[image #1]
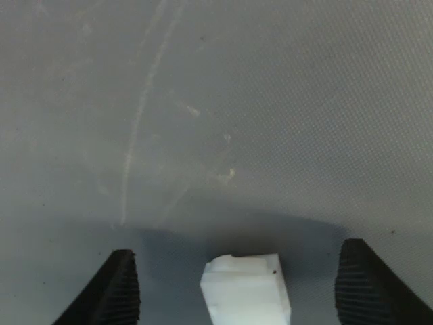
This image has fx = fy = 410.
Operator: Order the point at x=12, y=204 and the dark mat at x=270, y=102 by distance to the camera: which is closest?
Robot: the dark mat at x=270, y=102
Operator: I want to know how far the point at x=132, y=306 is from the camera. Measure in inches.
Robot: 4.4 inches
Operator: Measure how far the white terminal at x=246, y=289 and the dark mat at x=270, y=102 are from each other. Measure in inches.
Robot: 2.2 inches
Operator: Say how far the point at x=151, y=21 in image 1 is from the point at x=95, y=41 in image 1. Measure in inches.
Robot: 0.6 inches
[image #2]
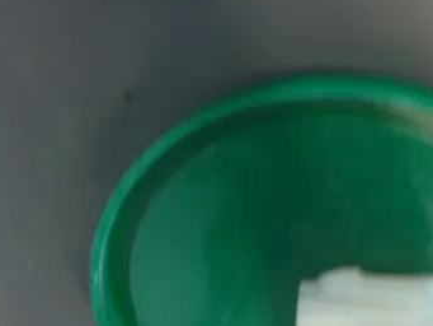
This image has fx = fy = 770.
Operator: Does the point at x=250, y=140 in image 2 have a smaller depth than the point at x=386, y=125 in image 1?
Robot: no
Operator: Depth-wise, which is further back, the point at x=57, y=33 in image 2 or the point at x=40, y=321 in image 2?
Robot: the point at x=40, y=321 in image 2
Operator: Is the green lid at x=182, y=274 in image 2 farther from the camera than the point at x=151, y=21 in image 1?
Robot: yes
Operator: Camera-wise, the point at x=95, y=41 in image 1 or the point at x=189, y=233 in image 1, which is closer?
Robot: the point at x=95, y=41 in image 1
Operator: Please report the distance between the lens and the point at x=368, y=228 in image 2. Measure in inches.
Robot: 5.2 inches
